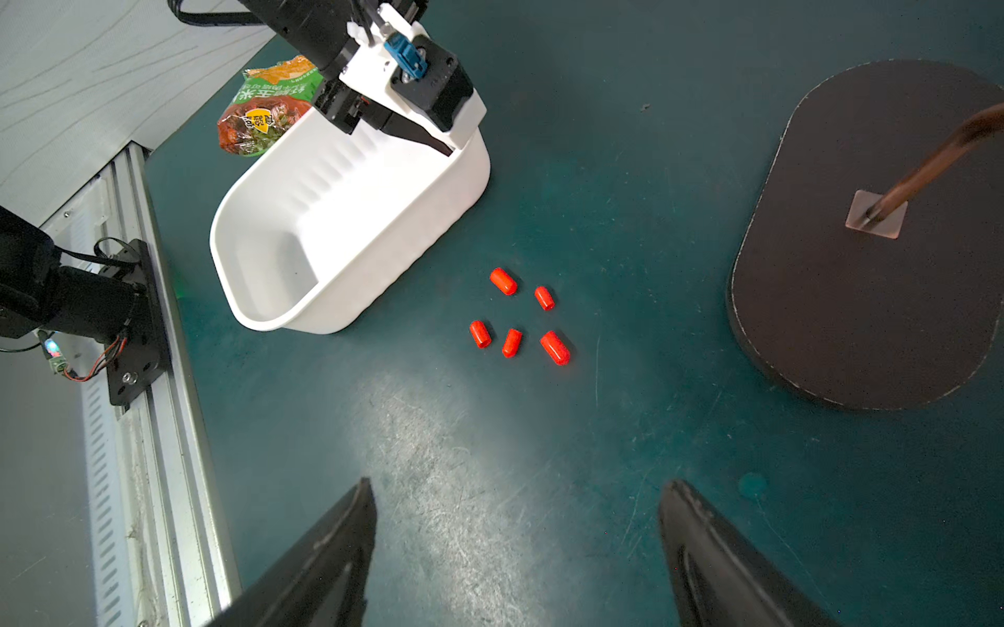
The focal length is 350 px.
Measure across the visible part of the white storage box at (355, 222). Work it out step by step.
True span ≈ 17.5 cm
Opposite edges: (277, 142), (403, 271)
Span in pixels = √((403 - 277)² + (271 - 142)²) = 180 px
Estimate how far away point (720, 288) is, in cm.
24.9
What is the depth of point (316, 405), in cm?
31.3
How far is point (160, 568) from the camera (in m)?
0.304
